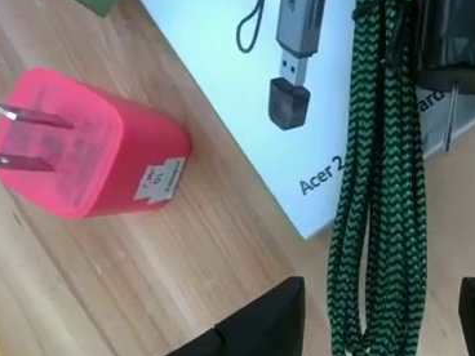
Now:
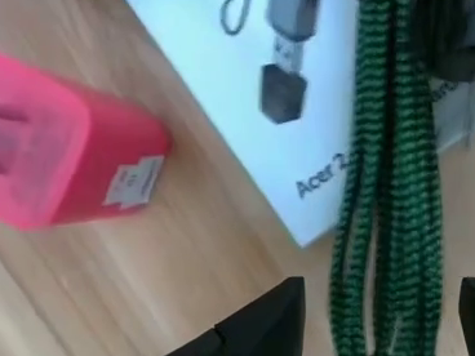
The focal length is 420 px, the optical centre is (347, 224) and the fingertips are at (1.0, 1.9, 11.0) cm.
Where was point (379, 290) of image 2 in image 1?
[371, 279]
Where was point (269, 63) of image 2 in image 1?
[277, 77]
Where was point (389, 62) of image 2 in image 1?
[379, 77]
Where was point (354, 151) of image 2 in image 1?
[349, 154]
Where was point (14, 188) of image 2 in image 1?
[60, 185]
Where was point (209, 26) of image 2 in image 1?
[226, 45]
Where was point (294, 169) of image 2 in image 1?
[299, 170]
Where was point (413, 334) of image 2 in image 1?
[396, 314]
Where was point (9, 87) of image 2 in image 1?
[59, 100]
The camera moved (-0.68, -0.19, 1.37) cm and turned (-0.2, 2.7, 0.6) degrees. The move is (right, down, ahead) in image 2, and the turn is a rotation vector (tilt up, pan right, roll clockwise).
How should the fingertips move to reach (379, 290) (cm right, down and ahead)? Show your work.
Same point in image 1: (371, 279)
Lens distortion: small
Without the rotation = (371, 279) rotated by (0.2, -2.7, -0.6) degrees = (352, 277)
Parallax in x = 352 − 379 = -27 px
Pixels from centre = 352 − 347 = 5 px
Depth = (focal length × move right − pixels from centre × move ahead) / parallax = (420 × (-0.68) − 5 × 1.37) / (-27) = (-285.6 − 6.85) / (-27) = -292.45 / (-27) = 10.8 cm
Right of the camera = (x − centre x) × depth / focal length = (379 − 347) × 10.8 / 420 = 0.8 cm
Down from the camera = (y − centre y) × depth / focal length = (290 − 224) × 10.8 / 420 = 1.7 cm
From the fingertips = (right, down, depth) − fingertips = (0.8, 1.7, 10.8) − (1.0, 1.9, 11.0) = (-0.2, -0.2, -0.2) cm
Between the fingers? yes
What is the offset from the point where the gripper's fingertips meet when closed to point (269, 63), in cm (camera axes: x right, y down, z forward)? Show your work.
Same point in image 1: (277, 77)
Lens distortion: small
Without the rotation = (277, 77) rotated by (0.2, -2.7, -0.6) degrees = (255, 75)
Parallax in x = 255 − 269 = -14 px
Pixels from centre = 255 − 347 = -92 px
Depth = (focal length × move right − pixels from centre × move ahead) / parallax = (420 × (-0.68) − (-92) × 1.37) / (-14) = (-285.6 − (-126.04)) / (-14) = -159.56 / (-14) = 11.4 cm
Right of the camera = (x − centre x) × depth / focal length = (269 − 347) × 11.4 / 420 = -2.1 cm
Down from the camera = (y − centre y) × depth / focal length = (63 − 224) × 11.4 / 420 = -4.4 cm
From the fingertips = (right, down, depth) − fingertips = (-2.1, -4.4, 11.4) − (1.0, 1.9, 11.0) = (-3.1, -6.3, 0.4) cm
Between the fingers? no
